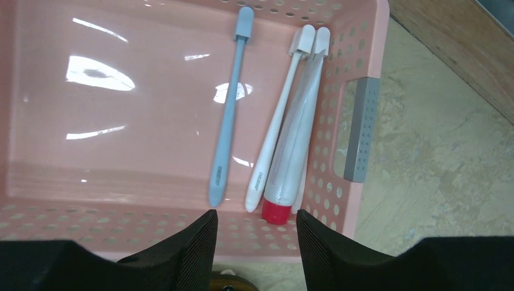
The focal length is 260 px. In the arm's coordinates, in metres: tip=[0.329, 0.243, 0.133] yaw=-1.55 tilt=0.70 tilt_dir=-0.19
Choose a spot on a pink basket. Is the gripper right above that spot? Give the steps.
Pink basket: pixel (114, 65)
Going straight down, the gripper lands at: (237, 179)
Offset right in the image ≈ -0.109 m
Offset up in the image ≈ 0.106 m
Image right, in the arm's axes = (cos(yaw), sin(yaw)) = (cos(-1.55), sin(-1.55)) = (0.021, -1.000)
Image up, in the arm's axes = (-sin(yaw), cos(yaw)) = (1.000, 0.021)
Move = offset right × image right + offset up × image up = -0.109 × (0.021, -1.000) + 0.106 × (1.000, 0.021) = (0.104, 0.111) m
New position = tip + move = (0.329, 0.243) + (0.104, 0.111) = (0.433, 0.354) m
Length of the move = √(0.104² + 0.111²) = 0.152 m
Lined up (within 0.02 m)? 0.152 ≥ 0.02, so no
